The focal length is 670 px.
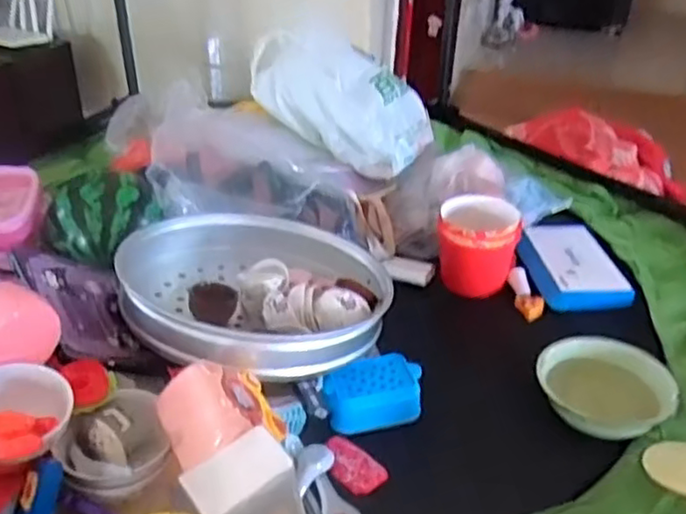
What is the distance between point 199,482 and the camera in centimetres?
59.7

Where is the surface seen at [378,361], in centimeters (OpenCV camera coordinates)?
(4.7, 13.9, 88.6)

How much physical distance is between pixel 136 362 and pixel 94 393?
12.3 centimetres

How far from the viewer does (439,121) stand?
164.1 cm

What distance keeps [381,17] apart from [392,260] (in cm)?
85.9

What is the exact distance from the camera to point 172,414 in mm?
657

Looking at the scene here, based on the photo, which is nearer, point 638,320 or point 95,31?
point 638,320

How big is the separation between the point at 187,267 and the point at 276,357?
277mm

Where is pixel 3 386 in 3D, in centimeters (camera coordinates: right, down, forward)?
(-32.2, 12.3, 63.2)

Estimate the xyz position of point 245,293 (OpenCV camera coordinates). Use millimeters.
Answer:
(-130, 48, 889)

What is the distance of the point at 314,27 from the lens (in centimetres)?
127.6

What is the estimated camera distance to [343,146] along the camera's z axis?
1286mm

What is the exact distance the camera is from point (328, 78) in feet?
4.120

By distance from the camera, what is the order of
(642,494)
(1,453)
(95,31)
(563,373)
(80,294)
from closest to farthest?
(1,453) → (642,494) → (80,294) → (563,373) → (95,31)

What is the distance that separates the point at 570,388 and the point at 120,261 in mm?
625

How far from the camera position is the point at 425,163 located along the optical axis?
127.5 centimetres

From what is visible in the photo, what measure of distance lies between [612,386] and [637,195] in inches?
24.83

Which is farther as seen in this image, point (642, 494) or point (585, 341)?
point (585, 341)

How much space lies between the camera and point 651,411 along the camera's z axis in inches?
34.37

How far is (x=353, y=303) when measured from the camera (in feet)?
2.783

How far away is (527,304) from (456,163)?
0.331 m

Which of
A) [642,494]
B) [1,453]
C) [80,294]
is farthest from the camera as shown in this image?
[80,294]

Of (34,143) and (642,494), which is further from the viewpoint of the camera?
(34,143)
